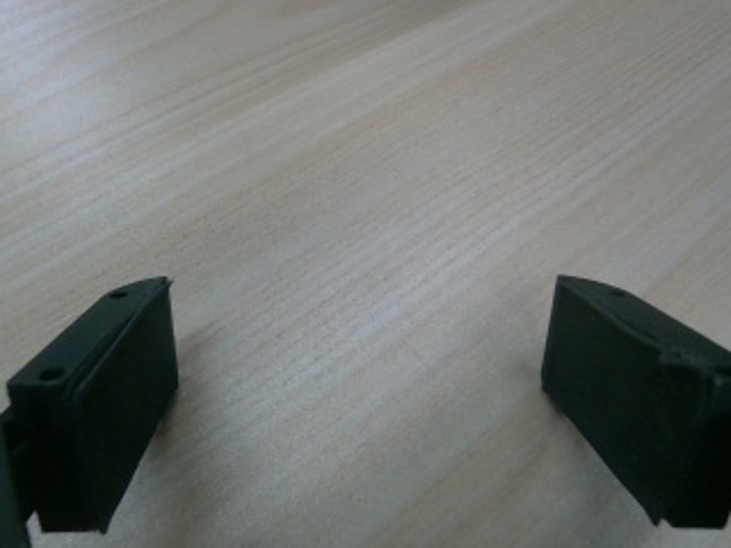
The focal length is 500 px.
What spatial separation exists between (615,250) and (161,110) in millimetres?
127

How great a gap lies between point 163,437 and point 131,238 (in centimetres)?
4.9

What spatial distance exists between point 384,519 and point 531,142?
105 millimetres

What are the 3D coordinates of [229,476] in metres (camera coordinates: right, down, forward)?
(-0.026, 0.039, 0.093)

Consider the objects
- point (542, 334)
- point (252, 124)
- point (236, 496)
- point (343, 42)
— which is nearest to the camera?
point (236, 496)

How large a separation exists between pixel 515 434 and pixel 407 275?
0.135ft

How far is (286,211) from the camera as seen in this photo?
0.12 meters

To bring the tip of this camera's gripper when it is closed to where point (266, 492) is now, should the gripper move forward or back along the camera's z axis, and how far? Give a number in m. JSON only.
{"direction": "back", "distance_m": 0.021}

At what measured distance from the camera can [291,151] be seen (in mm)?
133

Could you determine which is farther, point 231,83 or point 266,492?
point 231,83

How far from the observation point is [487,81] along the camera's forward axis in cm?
15.3

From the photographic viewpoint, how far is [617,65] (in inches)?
6.32

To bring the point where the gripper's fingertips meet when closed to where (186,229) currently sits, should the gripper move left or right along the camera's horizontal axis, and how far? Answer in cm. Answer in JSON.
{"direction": "left", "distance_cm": 4.4}

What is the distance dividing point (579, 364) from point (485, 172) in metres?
0.07

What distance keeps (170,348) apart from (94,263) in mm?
43

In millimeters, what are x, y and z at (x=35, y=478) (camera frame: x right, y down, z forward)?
(-42, 26, 59)

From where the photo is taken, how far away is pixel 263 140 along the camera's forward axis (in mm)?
135

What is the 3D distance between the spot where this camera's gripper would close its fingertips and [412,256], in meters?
0.02

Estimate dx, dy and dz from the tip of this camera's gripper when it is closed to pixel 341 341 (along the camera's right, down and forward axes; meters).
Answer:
(-0.005, 0.007, -0.005)

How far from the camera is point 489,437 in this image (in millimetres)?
101

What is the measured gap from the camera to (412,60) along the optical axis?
0.508ft

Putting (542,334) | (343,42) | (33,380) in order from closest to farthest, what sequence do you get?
(33,380) → (542,334) → (343,42)

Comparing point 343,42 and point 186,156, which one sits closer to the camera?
point 186,156

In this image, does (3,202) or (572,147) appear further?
(572,147)

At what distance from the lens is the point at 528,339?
113mm

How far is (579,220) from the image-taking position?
13.0 centimetres

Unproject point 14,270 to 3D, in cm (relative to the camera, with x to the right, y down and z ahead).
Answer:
(-8.2, -0.1, 11.0)
